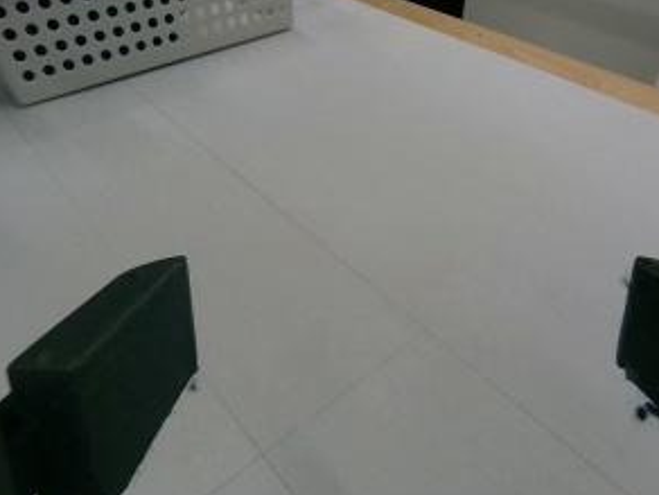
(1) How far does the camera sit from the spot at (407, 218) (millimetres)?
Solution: About 294 mm.
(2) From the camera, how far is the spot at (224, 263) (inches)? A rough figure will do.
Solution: It's roughly 11 in from the lens.
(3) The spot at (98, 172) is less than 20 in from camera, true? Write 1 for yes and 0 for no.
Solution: 1
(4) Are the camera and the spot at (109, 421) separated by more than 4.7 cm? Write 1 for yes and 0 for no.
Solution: 1
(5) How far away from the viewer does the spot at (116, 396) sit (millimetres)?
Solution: Close to 70 mm.
